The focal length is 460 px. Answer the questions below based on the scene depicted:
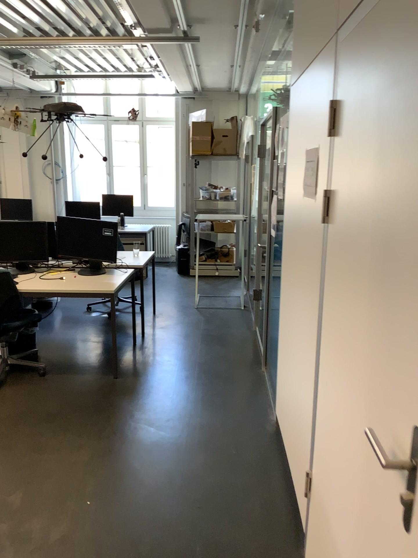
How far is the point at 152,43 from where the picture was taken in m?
4.58

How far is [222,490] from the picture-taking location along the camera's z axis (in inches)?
94.4

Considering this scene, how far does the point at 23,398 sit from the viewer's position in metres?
3.30

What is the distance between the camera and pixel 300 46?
92.4 inches

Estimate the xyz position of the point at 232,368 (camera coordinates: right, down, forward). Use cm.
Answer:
(21, 81, 390)

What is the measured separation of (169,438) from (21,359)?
5.36 ft

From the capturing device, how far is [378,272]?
1124mm

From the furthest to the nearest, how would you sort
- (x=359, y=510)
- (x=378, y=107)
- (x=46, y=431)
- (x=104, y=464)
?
(x=46, y=431)
(x=104, y=464)
(x=359, y=510)
(x=378, y=107)

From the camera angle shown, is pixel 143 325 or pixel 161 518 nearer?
pixel 161 518

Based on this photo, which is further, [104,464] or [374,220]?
[104,464]

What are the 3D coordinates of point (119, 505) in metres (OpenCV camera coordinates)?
(-0.43, 1.14, 2.28)

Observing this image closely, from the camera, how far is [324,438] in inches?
65.4

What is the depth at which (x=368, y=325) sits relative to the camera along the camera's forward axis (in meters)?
1.20

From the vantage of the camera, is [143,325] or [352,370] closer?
[352,370]

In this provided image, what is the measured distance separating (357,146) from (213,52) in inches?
158

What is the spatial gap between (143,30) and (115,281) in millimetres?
2294

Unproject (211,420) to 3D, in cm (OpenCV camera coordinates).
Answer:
(2, 98, 307)

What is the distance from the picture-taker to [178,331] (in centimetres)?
478

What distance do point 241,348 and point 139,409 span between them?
4.68 feet

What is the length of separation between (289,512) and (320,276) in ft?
4.05

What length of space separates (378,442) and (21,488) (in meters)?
2.00

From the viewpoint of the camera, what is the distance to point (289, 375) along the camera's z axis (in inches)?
99.3

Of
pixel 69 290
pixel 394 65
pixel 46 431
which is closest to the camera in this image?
pixel 394 65
